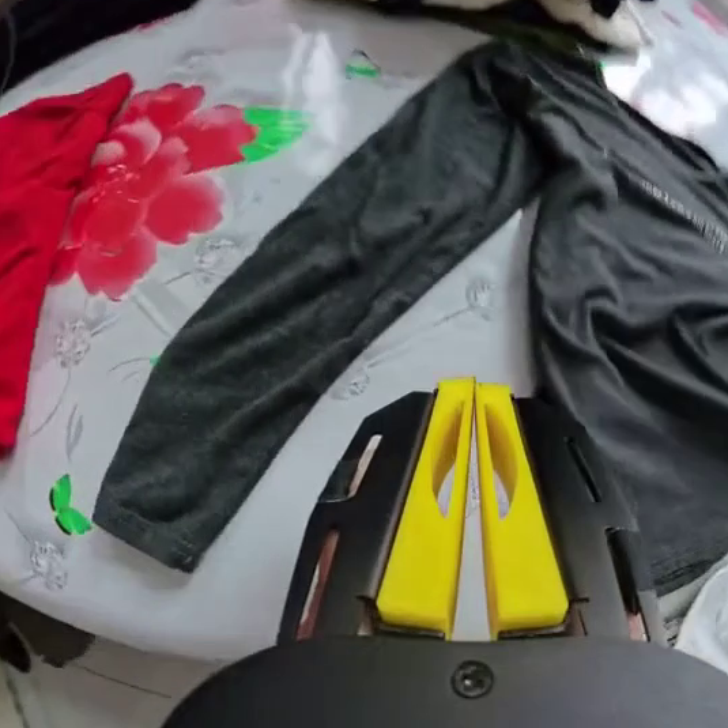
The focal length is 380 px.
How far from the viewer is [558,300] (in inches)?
11.52

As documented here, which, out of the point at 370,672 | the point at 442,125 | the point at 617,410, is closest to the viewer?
the point at 370,672

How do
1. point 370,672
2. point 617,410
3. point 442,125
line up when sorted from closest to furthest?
point 370,672, point 617,410, point 442,125

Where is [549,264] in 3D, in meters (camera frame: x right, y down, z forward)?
(0.157, -0.090, 0.301)

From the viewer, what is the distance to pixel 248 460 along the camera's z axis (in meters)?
0.244

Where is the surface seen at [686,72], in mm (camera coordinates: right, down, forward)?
(616, -656, 474)

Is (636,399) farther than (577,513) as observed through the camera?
Yes

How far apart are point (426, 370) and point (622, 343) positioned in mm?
186

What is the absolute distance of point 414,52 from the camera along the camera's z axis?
358 mm

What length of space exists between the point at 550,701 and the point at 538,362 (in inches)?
10.69

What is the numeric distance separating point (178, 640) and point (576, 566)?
27.9 centimetres

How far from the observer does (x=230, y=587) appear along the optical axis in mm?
222

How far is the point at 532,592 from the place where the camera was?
2.22 inches

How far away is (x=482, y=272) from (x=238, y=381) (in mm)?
201

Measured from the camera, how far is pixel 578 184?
306 mm

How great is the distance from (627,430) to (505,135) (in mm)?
315

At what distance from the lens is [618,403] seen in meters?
0.269

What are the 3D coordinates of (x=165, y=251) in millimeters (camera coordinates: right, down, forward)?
(-156, -84, 278)

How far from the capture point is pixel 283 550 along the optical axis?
0.230 meters

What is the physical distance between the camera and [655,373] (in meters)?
0.281

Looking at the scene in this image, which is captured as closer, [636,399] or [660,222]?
[636,399]

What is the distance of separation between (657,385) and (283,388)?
1.048 feet

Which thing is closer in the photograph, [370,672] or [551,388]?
[370,672]
